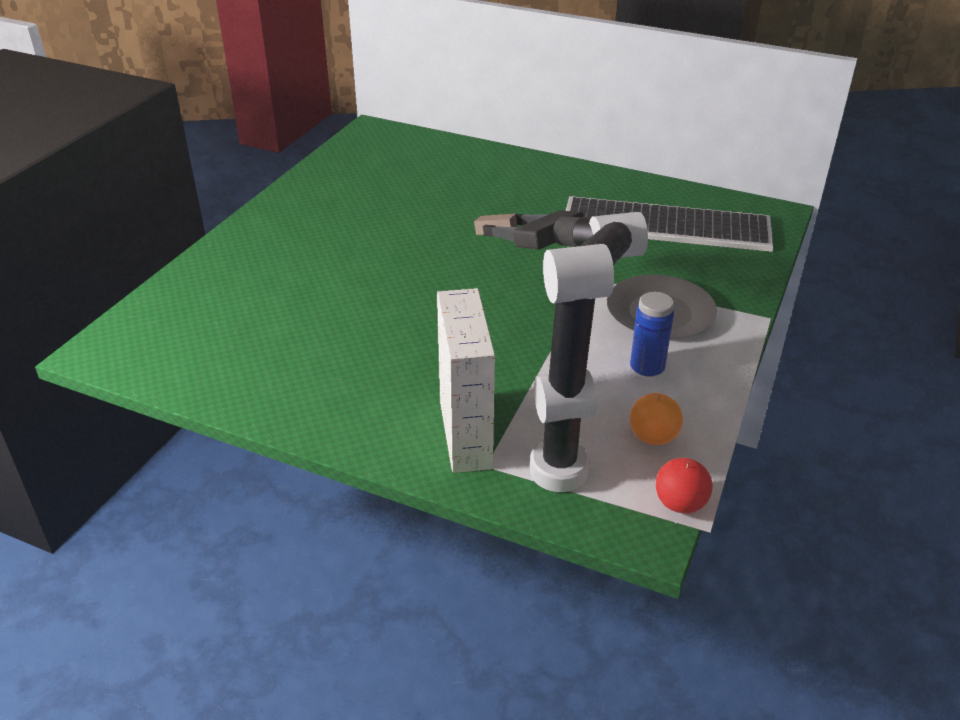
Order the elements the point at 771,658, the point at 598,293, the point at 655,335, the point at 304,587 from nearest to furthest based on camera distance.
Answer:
the point at 598,293 → the point at 655,335 → the point at 771,658 → the point at 304,587

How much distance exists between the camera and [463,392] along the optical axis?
1.364 m

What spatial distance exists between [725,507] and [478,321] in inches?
49.69

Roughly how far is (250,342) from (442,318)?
48.0 cm

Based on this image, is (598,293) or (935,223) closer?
(598,293)

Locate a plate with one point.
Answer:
(684, 294)

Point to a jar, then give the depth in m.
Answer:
(652, 334), 1.582 m

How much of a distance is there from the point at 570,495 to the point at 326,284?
27.83 inches

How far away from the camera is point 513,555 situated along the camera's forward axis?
7.481 ft

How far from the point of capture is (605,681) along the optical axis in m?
2.016

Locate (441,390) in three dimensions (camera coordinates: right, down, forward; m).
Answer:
(-0.062, 0.049, 1.543)

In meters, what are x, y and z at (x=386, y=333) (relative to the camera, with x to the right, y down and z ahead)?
(-0.170, -0.048, 1.739)

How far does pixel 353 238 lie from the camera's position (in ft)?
6.546

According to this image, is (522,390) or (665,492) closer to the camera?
(665,492)

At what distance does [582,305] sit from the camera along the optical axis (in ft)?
4.014

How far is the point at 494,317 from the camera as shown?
1.779 metres

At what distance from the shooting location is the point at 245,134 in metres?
3.929

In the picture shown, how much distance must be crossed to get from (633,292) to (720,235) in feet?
0.932

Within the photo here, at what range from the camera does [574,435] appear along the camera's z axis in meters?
1.388
